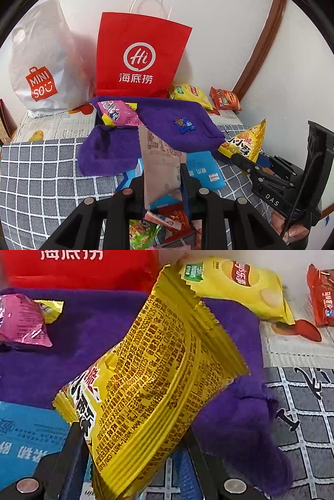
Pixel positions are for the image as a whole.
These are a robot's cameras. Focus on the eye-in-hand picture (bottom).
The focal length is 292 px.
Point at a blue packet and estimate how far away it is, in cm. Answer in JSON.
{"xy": [2, 452], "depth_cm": 18.3}
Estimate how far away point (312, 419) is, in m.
0.25
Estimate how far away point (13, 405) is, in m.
0.21
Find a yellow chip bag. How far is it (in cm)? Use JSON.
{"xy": [239, 287], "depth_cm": 38.3}
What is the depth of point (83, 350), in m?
0.34
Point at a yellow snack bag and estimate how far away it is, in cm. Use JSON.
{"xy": [154, 376], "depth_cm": 8.5}
